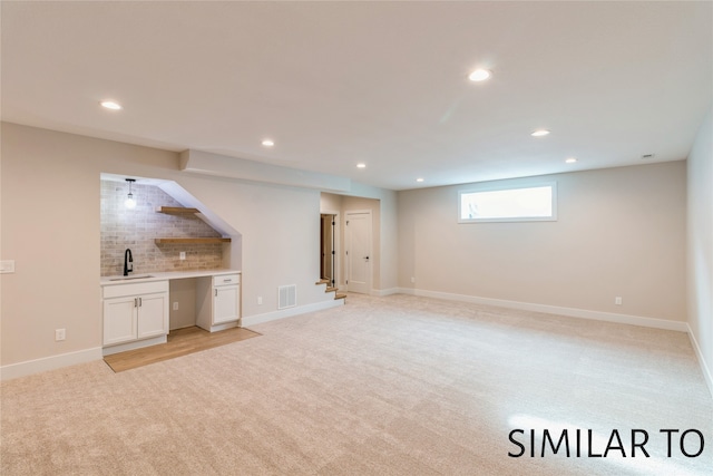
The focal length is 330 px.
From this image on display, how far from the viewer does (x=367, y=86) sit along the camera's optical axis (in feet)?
8.03

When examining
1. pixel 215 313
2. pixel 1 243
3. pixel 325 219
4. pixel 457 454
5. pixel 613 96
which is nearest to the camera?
pixel 457 454

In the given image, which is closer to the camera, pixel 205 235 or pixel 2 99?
pixel 2 99

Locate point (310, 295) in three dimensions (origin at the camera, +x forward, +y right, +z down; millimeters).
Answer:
(6238, -882, 1105)

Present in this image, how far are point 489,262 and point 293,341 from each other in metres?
4.39

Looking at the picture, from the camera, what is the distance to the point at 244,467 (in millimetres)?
2047

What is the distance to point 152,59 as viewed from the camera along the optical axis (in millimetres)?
2080

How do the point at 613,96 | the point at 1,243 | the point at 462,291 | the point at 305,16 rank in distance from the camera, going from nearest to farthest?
the point at 305,16
the point at 613,96
the point at 1,243
the point at 462,291

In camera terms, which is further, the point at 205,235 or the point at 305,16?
the point at 205,235

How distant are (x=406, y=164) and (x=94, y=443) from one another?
4.67 metres

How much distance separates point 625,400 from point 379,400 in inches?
85.2

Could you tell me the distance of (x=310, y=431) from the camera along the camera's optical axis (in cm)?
242

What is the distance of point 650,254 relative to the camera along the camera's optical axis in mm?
5125

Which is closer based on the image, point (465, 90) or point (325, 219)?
point (465, 90)

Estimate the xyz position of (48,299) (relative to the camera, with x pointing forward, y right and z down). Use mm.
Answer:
(3518, -3313, 659)

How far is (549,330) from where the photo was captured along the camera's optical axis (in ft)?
16.3

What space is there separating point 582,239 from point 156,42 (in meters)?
6.47

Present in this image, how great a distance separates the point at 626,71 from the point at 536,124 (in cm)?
107

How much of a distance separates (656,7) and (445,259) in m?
6.09

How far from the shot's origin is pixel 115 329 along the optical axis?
3969mm

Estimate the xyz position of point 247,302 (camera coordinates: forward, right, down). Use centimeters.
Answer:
(528, -175, 104)

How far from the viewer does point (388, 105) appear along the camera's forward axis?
2807mm

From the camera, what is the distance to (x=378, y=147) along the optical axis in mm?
4184
